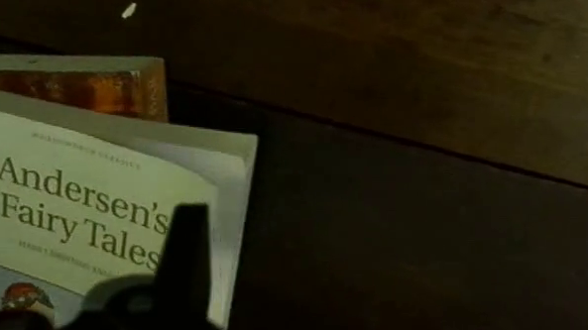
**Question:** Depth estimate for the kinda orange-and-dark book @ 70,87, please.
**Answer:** 32 centimeters

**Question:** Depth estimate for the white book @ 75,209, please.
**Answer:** 31 centimeters

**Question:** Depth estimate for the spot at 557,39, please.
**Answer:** 31 centimeters

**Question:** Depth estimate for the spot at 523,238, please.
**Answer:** 34 centimeters

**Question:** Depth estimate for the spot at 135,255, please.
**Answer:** 31 centimeters

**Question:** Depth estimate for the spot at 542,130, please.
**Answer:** 32 centimeters

